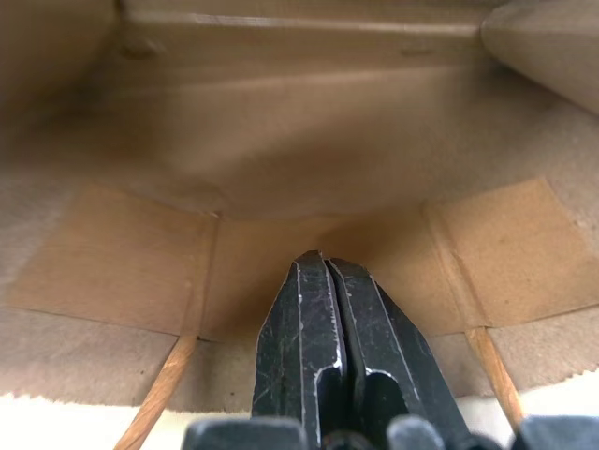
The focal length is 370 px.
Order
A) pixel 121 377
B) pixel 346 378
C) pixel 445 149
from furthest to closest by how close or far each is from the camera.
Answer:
pixel 445 149, pixel 121 377, pixel 346 378

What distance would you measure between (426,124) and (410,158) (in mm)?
13

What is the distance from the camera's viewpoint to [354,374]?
60mm

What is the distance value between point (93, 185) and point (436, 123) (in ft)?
0.359

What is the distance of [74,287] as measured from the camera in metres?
0.095

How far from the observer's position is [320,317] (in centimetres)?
6.2

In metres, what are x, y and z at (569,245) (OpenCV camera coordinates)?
(0.076, 0.006, 0.102)

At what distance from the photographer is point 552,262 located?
0.101m

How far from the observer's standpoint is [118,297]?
0.096m

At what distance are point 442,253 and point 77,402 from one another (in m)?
0.100

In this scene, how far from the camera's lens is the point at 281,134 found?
12.0cm

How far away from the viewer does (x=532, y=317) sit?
9.4 centimetres

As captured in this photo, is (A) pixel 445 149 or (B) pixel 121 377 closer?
(B) pixel 121 377

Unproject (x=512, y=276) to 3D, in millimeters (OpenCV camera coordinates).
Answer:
(59, 14, 100)

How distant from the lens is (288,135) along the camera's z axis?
0.121 m

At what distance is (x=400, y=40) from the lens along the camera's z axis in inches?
4.59

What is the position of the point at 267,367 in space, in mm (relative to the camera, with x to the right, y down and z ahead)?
(-5, 24, 63)

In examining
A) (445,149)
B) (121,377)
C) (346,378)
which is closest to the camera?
(346,378)

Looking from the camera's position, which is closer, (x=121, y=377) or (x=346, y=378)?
(x=346, y=378)

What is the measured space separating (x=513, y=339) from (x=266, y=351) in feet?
0.217

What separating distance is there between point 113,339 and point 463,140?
0.387 ft
